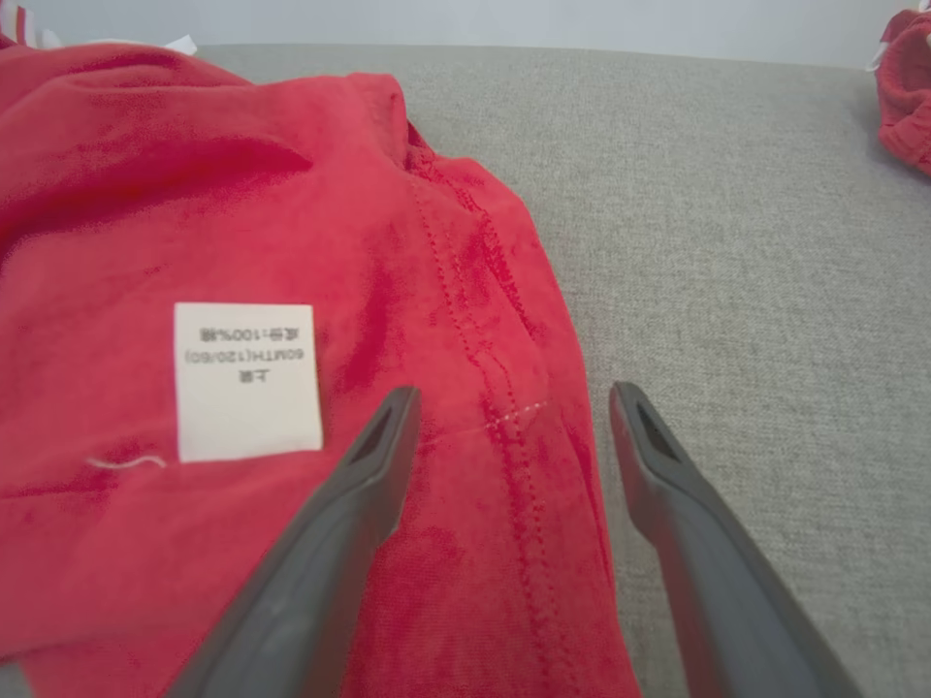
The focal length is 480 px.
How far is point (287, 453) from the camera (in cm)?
9.9
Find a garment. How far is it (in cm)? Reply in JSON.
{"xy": [136, 182], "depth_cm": 12.8}
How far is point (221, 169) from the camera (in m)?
0.140
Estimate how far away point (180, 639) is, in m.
0.077
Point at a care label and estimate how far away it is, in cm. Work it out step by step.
Pixel: (243, 342)
Opposite edges: (243, 304), (251, 456)
Size in pixels = √((251 − 243)² + (456 − 304)²) = 152 px
Real size ≈ 3.3 cm
Depth = focal length × real size ÷ size in pixels = 480 × 3.3 ÷ 152 = 10.4 cm
